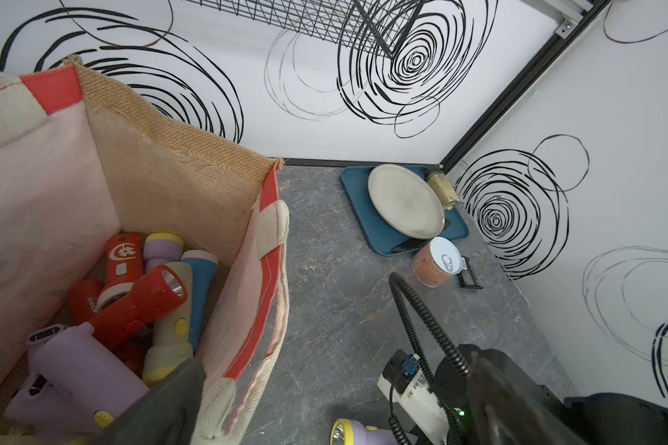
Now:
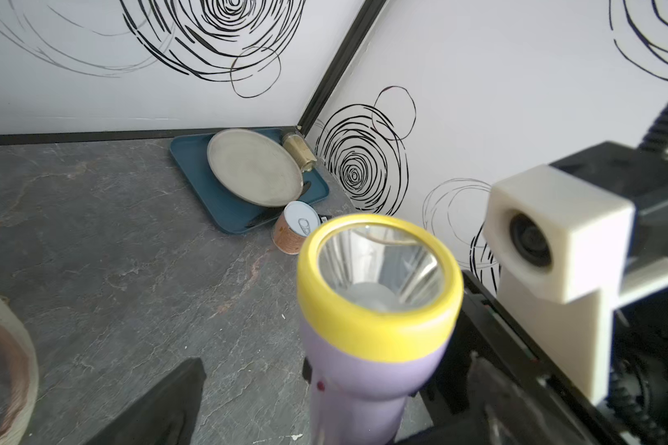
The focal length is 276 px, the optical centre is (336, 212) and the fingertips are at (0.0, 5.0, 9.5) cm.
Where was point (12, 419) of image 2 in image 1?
[262, 363]
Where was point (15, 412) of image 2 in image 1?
[264, 357]
